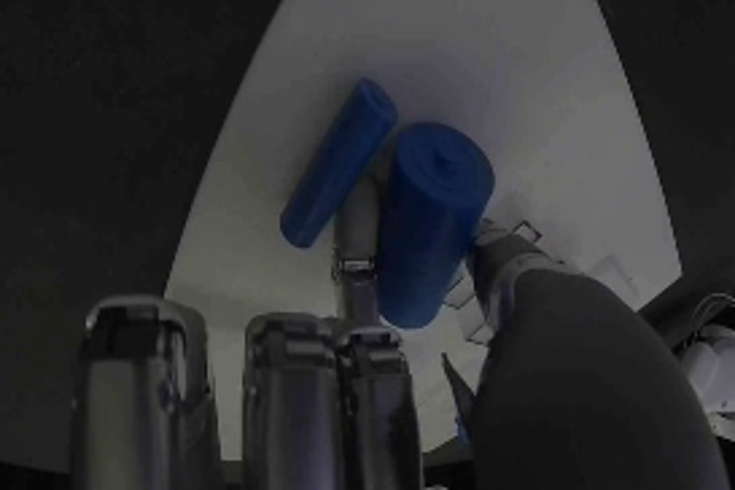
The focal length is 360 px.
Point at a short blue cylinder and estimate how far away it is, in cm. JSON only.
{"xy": [442, 187], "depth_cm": 10.9}
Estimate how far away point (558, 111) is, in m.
0.135
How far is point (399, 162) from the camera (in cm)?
10.7
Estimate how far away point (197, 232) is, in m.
0.120
